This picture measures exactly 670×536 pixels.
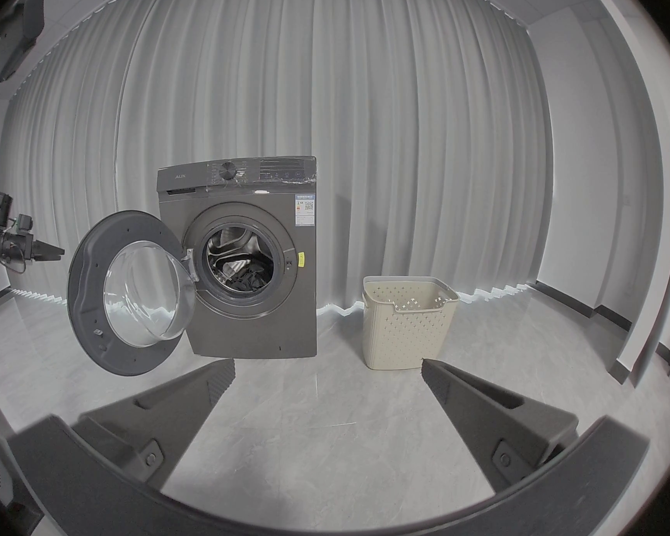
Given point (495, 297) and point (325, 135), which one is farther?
point (495, 297)

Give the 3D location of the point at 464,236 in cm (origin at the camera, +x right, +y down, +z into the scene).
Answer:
(89.0, -21.1, 123.6)

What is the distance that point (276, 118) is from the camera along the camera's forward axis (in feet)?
2.891

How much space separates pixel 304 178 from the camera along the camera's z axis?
2.033 feet

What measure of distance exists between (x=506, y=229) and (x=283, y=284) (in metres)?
1.676

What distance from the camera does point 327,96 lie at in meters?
0.860

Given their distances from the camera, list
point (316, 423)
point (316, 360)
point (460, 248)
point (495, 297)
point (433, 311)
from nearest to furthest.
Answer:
point (316, 423) → point (433, 311) → point (316, 360) → point (460, 248) → point (495, 297)

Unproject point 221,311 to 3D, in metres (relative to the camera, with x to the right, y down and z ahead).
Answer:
(-0.463, 0.182, 0.740)

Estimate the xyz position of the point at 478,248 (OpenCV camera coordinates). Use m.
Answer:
(1.058, -0.138, 1.304)

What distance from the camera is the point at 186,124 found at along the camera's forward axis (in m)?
0.811

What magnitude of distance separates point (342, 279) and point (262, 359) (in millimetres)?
650

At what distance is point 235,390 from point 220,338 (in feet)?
0.768

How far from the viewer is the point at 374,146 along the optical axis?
1010 millimetres

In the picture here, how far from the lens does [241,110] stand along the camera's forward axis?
0.830m

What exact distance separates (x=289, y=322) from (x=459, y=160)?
4.500 feet

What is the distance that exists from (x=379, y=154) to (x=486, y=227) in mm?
946

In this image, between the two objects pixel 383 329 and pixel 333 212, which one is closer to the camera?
pixel 383 329

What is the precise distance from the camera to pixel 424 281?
36.98 inches

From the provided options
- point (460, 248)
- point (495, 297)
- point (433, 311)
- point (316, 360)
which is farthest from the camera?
point (495, 297)

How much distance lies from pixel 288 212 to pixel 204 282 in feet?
1.422

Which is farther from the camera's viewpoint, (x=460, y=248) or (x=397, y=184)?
(x=460, y=248)

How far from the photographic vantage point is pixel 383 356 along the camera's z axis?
78.9 centimetres

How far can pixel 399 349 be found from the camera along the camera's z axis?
777 mm
